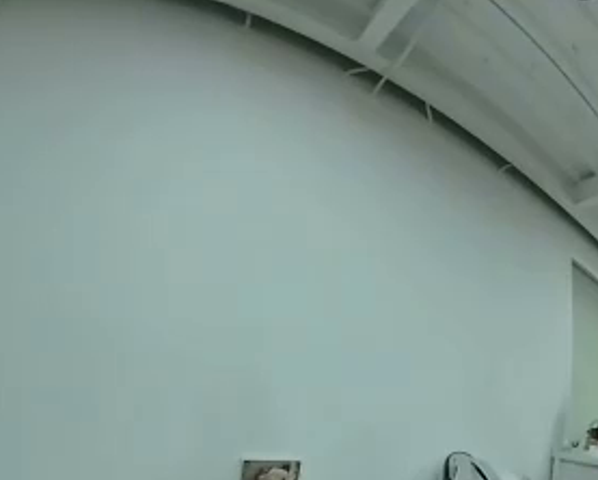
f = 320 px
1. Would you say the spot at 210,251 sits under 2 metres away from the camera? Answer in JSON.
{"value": true}
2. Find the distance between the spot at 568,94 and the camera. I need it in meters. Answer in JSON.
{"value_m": 1.56}
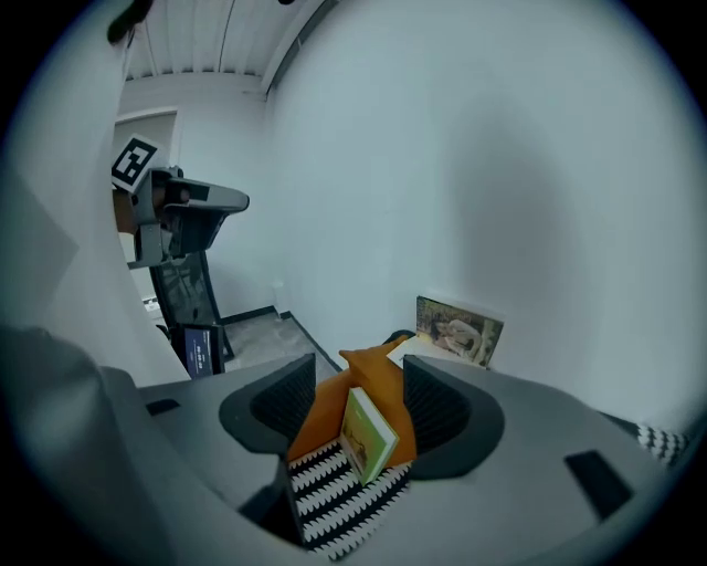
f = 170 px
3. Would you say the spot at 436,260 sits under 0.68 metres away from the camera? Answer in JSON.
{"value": true}
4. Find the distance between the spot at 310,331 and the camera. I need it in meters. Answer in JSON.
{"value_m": 1.36}
